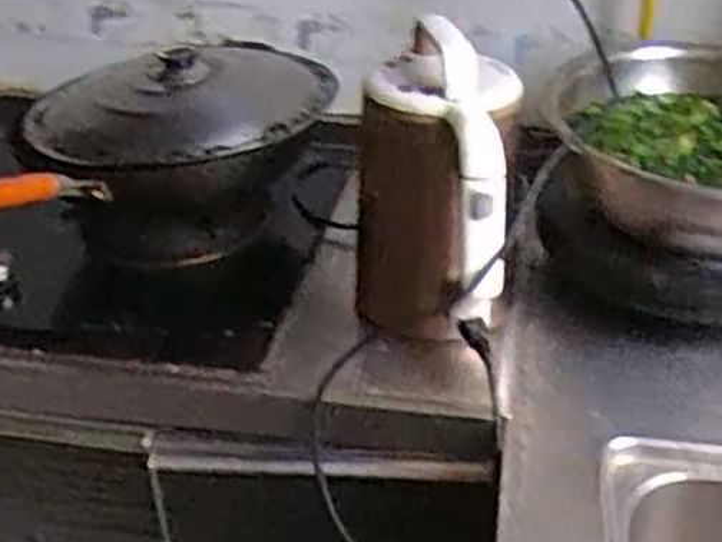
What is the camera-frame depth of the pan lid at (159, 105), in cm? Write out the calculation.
Edges: (21, 125), (338, 85)
Actual size across the view ≈ 35.4 cm
Size in the image = √((338 − 21)² + (125 − 85)²) = 320 px
Focal length ≈ 910 px
Depth = focal length × actual size / size in the image = 910 × 35.4 / 320 = 100.7 cm
